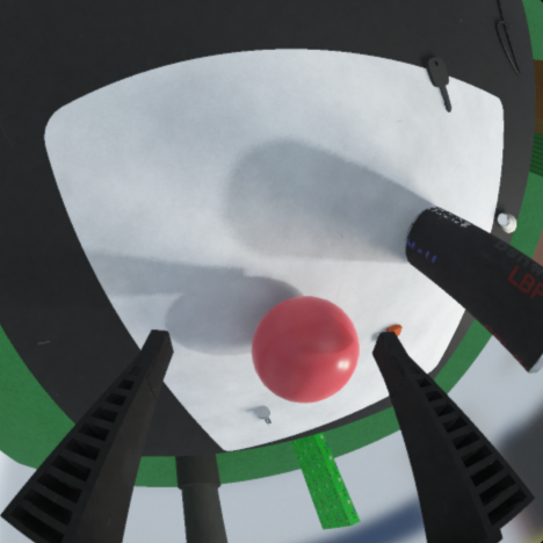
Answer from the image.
(1) On which side, left or right, of the fingers is the bulb?
Solution: Right
(2) The key is the target. How far do I shift sideways and vertically to align?
Solution: Right: 4.6 inches, up: 6.2 inches
(3) Does the ball appear on the left or right relative to the tool tip?
Solution: Right
(4) What's the left/right, up/down, in/out move that gets the jaws onto the surface at (92, 163)?
Solution: Left: 3.6 inches, up: 3.4 inches, forward: 1.0 inches
(5) What's the depth of the key in this frame?
Solution: 3.8 inches
(6) the 3d offset from hand to the can in hand frame
Solution: Right: 4.7 inches, up: 1.4 inches, back: 0.2 inches
